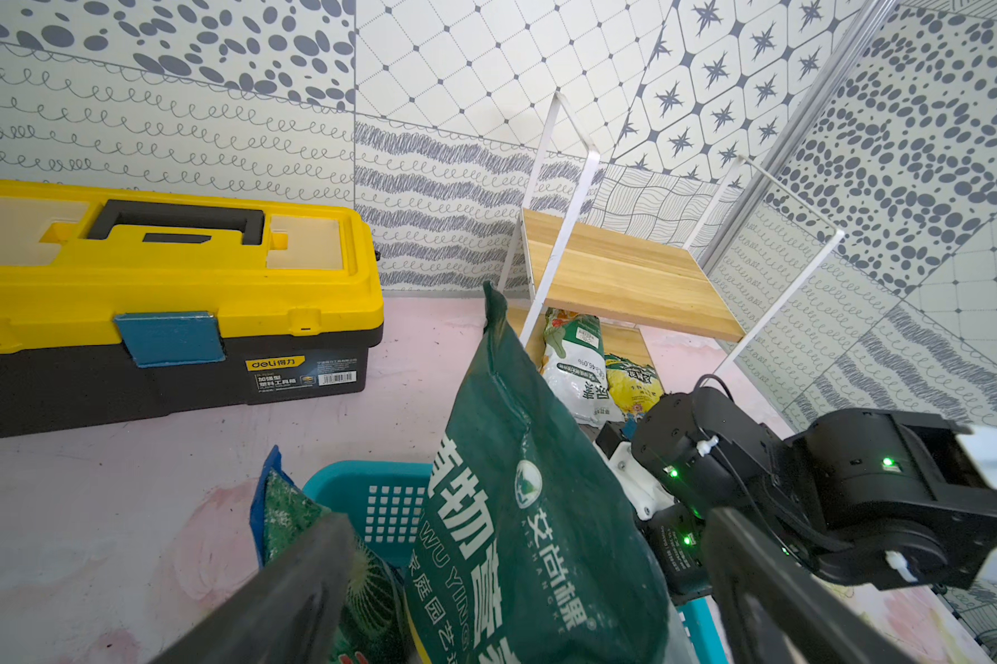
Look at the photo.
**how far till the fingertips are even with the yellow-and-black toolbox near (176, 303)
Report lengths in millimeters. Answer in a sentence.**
To be level with the yellow-and-black toolbox near (176, 303), the gripper must still advance 237 mm.

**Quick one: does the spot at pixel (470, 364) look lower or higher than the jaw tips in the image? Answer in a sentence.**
In the image, the spot at pixel (470, 364) appears higher than the jaw tips.

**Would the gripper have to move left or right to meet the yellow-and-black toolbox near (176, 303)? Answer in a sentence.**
From the hand's current position, the yellow-and-black toolbox near (176, 303) is to the left.

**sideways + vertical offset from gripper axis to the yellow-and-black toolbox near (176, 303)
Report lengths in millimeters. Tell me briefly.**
Move 308 mm left and 47 mm down.

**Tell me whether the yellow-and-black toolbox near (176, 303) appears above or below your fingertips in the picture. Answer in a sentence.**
The yellow-and-black toolbox near (176, 303) appears above the fingertips in the picture.

